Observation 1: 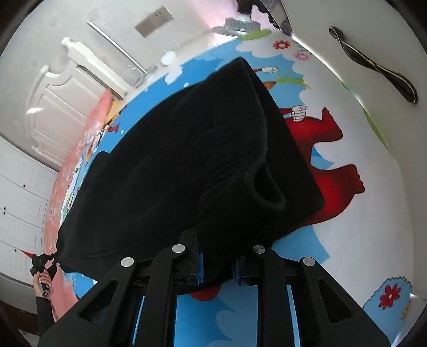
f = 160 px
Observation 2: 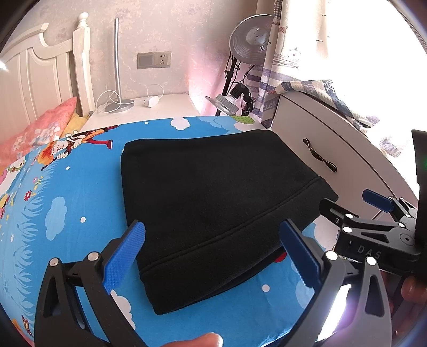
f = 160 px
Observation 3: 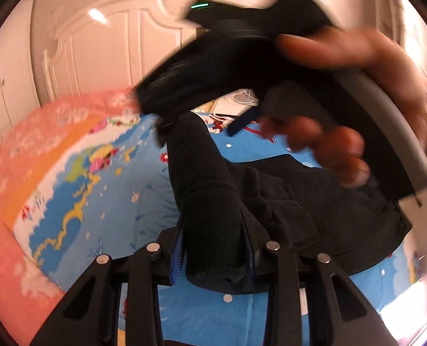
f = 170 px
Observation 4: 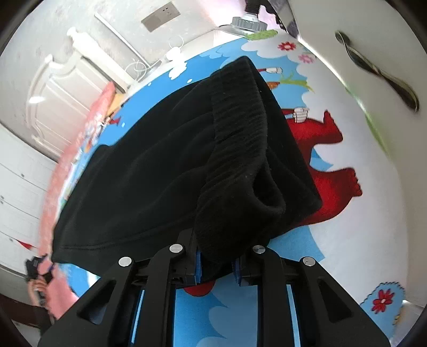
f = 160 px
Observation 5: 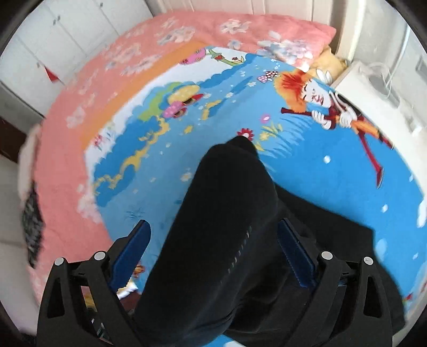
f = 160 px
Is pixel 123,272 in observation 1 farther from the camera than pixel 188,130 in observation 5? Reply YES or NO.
NO
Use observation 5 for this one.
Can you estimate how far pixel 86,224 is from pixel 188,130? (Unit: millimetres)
356 mm
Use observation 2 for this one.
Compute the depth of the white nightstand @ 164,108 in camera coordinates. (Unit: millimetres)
646 mm
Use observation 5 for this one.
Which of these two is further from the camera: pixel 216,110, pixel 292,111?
pixel 216,110
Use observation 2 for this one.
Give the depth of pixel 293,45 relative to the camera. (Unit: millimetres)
399 mm
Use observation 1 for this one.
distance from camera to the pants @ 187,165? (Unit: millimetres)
158 mm
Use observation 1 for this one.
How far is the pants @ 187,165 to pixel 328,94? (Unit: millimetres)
178 mm
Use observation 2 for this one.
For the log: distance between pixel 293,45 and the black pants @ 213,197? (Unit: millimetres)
605 mm
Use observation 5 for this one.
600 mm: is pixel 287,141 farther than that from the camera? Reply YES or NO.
NO
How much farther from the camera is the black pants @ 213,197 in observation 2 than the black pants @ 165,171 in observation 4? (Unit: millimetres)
48 mm
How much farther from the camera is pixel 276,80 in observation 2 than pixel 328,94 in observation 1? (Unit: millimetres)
365 mm
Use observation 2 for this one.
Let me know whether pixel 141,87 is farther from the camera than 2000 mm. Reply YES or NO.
NO
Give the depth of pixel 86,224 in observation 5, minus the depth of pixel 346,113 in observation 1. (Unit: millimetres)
201 mm
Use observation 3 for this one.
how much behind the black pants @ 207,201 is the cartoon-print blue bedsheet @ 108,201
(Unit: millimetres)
181 mm
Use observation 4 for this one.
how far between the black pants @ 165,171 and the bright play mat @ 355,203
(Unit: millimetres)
185 mm
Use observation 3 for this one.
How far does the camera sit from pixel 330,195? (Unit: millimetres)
292 mm
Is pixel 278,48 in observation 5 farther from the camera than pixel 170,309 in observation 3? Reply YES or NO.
YES
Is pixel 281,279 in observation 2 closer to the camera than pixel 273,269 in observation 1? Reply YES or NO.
NO
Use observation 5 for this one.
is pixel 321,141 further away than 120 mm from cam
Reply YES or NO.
YES
